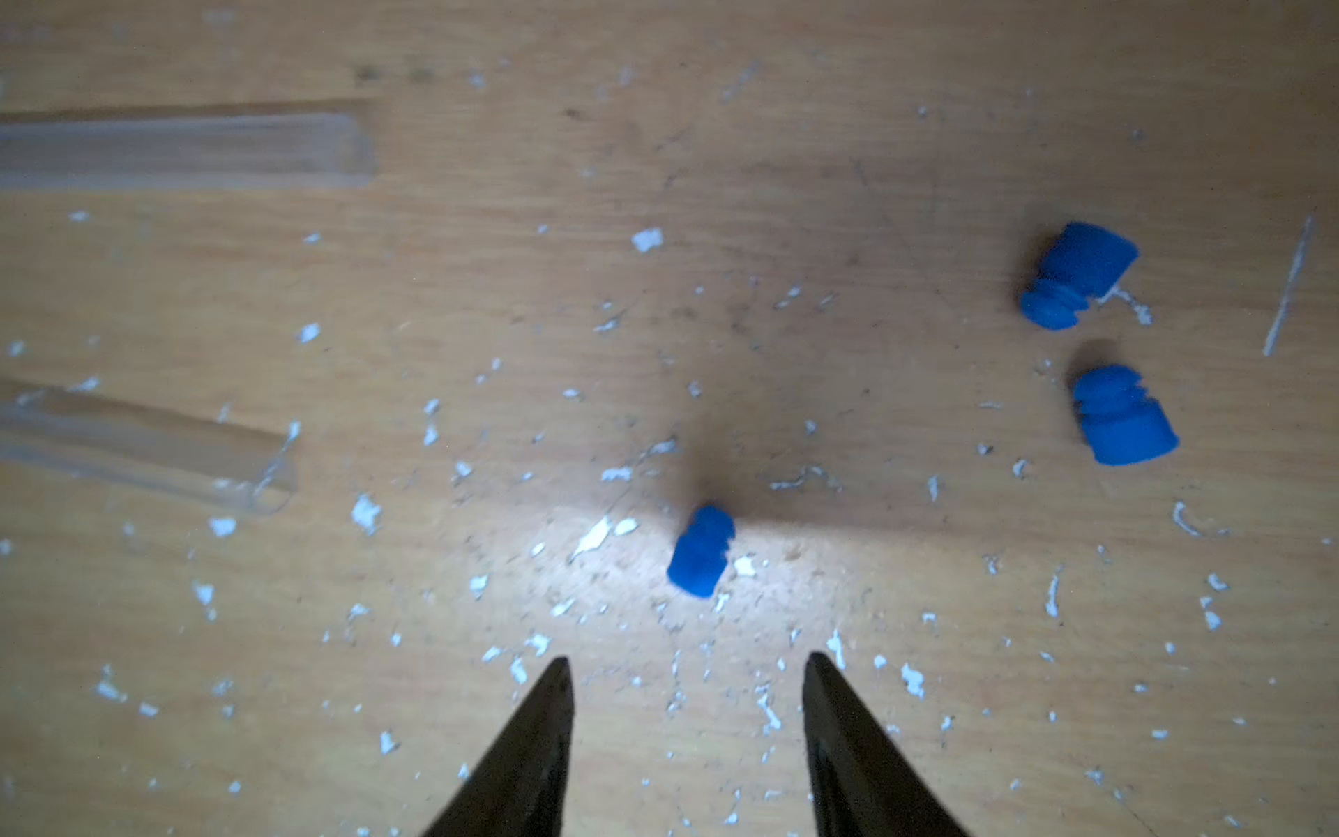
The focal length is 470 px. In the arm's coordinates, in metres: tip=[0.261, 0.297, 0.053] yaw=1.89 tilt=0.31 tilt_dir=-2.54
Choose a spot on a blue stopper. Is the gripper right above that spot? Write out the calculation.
Blue stopper: pixel (700, 551)
Where the gripper would land: (691, 594)
Gap right in the image: about 0.001 m
Gap up in the image: about 0.010 m
Image right, in the arm's axes = (cos(yaw), sin(yaw)) = (cos(1.89), sin(1.89)) = (-0.314, 0.949)
Image up, in the arm's axes = (-sin(yaw), cos(yaw)) = (-0.949, -0.314)
Move = gap right * image right + gap up * image up = 0.001 * (-0.314, 0.949) + 0.010 * (-0.949, -0.314) = (-0.010, -0.002) m
Goal = tip + move = (0.261, 0.297) + (-0.010, -0.002) = (0.251, 0.295) m
Length of the move = sqrt((-0.010)^2 + (-0.002)^2) = 0.010 m
Lined up (within 0.02 m)? 0.010 < 0.02, so yes
